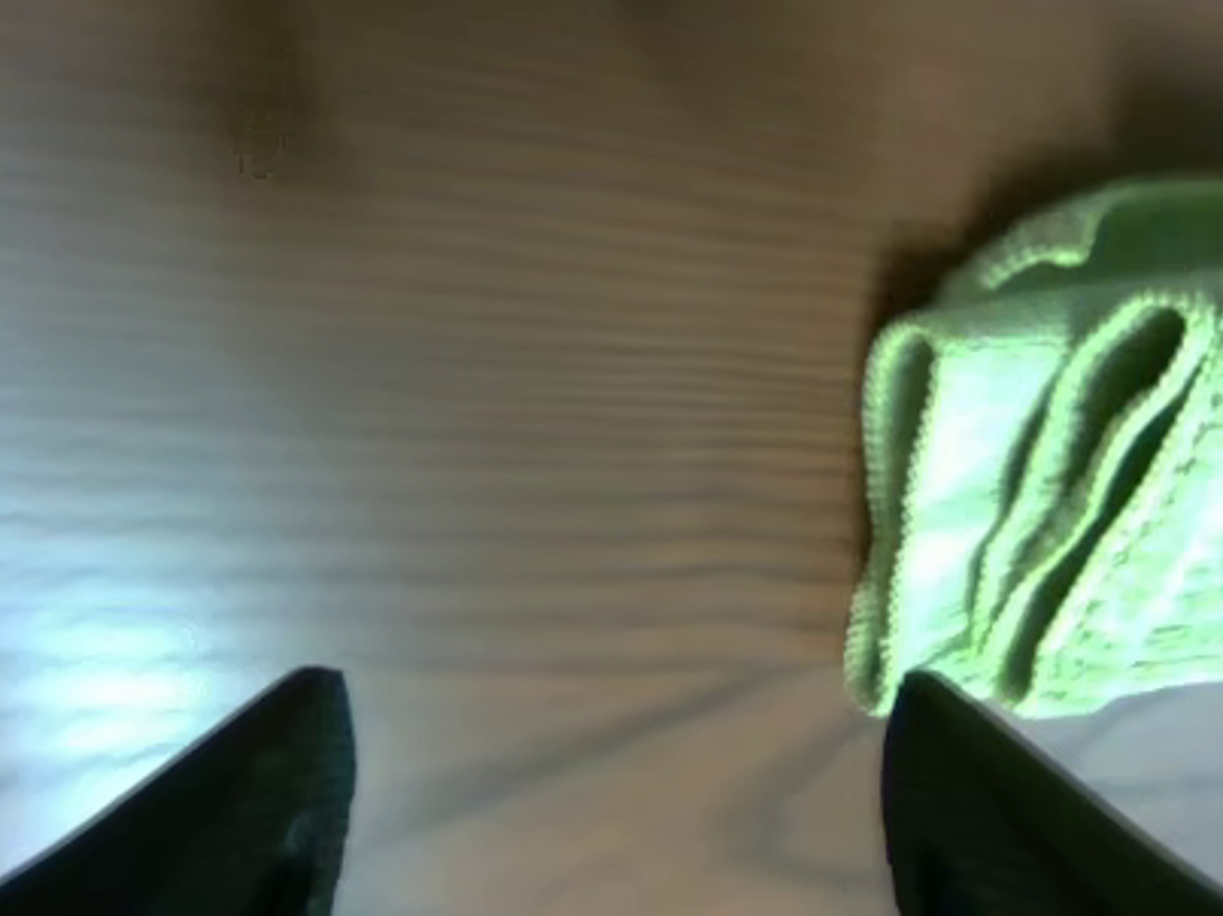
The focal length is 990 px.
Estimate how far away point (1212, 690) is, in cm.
29.1
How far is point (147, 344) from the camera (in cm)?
14.8
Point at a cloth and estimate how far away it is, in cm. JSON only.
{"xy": [1178, 395], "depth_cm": 18.8}
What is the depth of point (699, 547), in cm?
19.9
